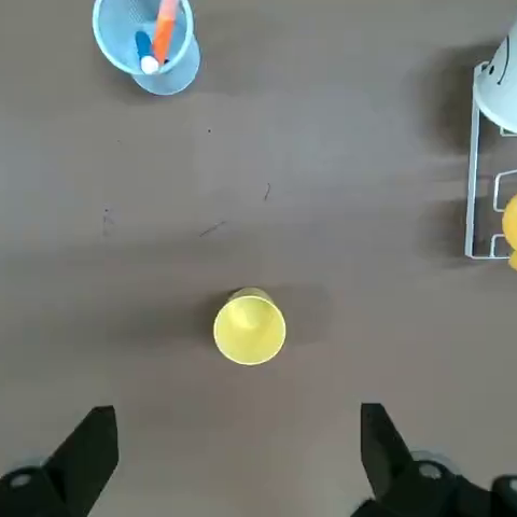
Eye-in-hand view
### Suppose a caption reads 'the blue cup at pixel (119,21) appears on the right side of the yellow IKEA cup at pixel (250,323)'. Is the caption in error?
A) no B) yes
B

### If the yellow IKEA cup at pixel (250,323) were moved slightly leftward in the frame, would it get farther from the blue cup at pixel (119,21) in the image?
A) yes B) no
B

